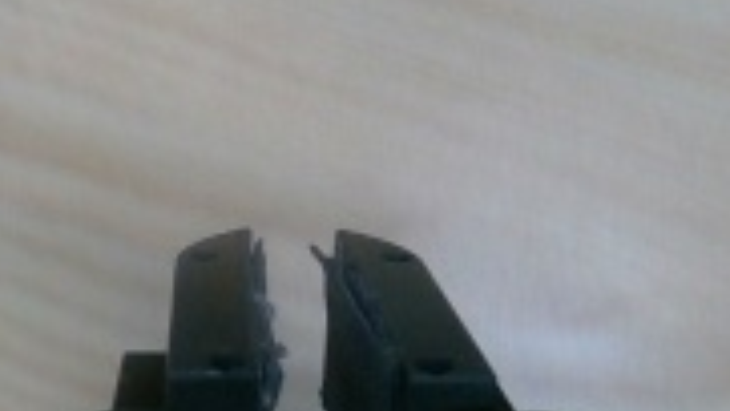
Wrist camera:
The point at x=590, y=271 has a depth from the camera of 21.4 cm.
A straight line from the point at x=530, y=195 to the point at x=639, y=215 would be 2.7 cm long.
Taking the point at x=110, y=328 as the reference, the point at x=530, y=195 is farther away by 3.9 cm.
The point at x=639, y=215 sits 22.4 cm from the camera.
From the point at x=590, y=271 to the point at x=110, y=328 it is 11.1 cm.
